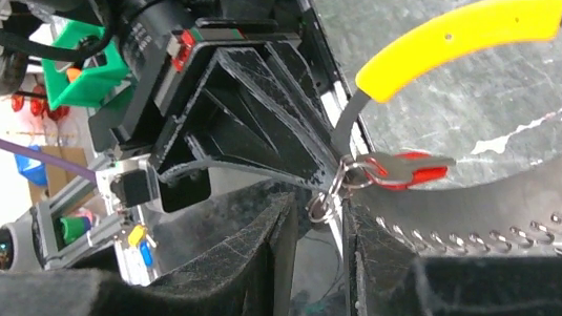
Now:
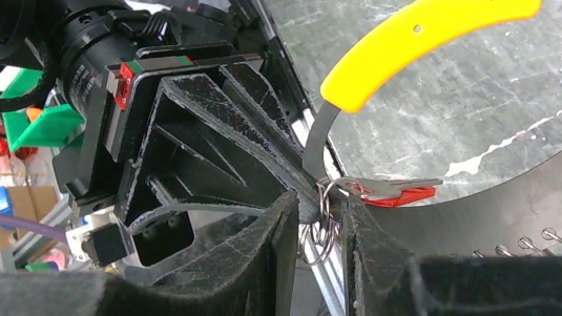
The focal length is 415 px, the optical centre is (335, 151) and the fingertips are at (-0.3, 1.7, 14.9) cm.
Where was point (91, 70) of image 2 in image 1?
[148, 30]
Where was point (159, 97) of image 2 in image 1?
[212, 64]
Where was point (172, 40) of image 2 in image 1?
[218, 7]
